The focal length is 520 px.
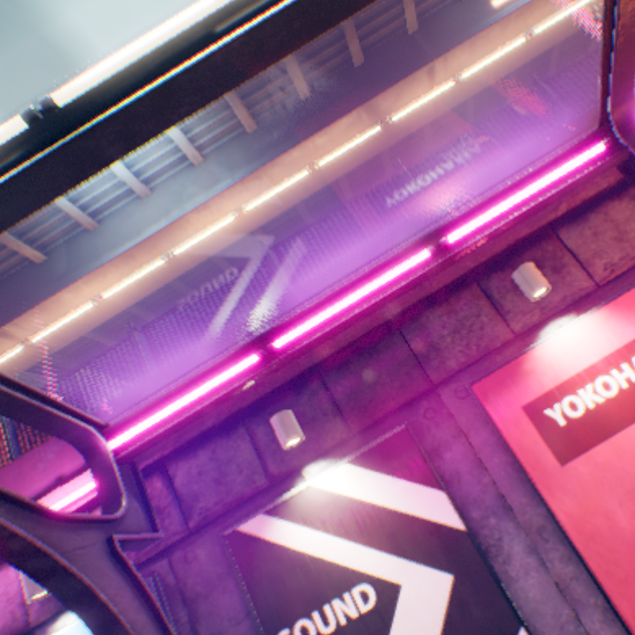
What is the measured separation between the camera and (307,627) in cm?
578

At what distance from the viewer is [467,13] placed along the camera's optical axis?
47.9 ft

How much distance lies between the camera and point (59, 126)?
3.97m

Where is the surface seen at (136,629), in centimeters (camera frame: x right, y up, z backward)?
(-170, -298, -504)

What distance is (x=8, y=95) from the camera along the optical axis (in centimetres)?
1088

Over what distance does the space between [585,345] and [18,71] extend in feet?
35.8

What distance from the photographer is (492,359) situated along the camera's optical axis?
249 inches

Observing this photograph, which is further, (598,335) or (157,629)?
(598,335)

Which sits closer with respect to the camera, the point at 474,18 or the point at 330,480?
the point at 330,480

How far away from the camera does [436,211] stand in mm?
7359

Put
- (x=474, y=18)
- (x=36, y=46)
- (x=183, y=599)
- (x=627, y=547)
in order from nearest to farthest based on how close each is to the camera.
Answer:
(x=627, y=547), (x=183, y=599), (x=36, y=46), (x=474, y=18)

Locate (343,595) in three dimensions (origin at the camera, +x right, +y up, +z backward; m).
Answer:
(0.31, -3.17, -5.78)

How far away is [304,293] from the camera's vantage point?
24.8 ft

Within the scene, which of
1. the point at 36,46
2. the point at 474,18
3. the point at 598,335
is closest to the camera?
the point at 598,335

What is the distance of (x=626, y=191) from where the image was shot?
21.4ft

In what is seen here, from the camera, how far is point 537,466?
5594 millimetres

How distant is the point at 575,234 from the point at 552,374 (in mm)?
1962

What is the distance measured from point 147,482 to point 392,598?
141 inches

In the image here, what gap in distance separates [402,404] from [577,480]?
220cm

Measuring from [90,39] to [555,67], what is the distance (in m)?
16.4

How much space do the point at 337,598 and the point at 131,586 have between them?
2.18 m

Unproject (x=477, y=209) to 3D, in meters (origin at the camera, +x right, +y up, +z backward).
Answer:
(1.91, 1.26, -6.06)

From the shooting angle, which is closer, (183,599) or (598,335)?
(598,335)
